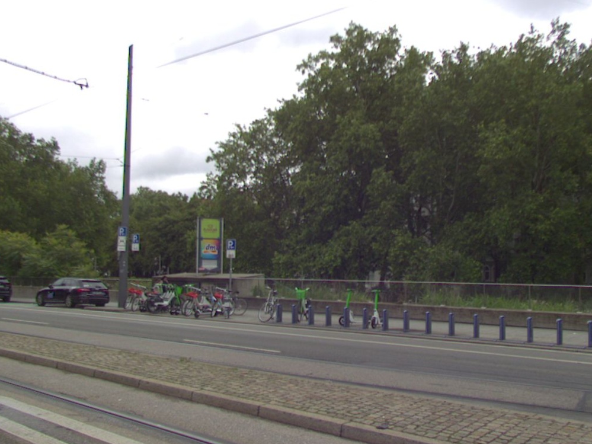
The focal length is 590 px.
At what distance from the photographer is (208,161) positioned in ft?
192

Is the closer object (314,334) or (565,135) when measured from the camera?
(314,334)

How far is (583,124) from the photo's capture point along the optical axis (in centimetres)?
4154

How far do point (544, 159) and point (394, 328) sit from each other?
1226 inches

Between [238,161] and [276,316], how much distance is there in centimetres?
4120

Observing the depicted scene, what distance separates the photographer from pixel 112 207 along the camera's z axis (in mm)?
76337

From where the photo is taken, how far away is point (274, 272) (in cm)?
5637

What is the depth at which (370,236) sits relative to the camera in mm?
47139

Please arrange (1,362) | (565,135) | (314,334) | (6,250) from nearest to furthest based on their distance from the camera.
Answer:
1. (1,362)
2. (314,334)
3. (565,135)
4. (6,250)

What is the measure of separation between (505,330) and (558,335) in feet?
6.00

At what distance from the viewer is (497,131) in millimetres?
39696

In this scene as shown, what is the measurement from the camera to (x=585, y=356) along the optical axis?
11889mm

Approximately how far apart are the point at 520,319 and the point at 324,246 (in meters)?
32.8

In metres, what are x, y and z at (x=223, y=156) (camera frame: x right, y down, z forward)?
(-7.06, -6.26, 58.60)

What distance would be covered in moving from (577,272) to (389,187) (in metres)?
17.0

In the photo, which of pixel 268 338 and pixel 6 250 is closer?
pixel 268 338

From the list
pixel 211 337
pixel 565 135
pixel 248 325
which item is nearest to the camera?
pixel 211 337

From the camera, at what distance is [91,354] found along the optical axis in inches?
374

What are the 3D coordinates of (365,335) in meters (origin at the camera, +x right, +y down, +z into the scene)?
(1.92, 3.05, 16.17)

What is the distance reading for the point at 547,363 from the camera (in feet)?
35.1

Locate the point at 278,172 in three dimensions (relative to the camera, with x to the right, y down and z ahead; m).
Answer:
(-1.67, -4.51, 56.84)

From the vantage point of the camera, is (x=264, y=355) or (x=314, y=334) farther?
(x=314, y=334)

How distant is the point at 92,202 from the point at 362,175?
3784 cm
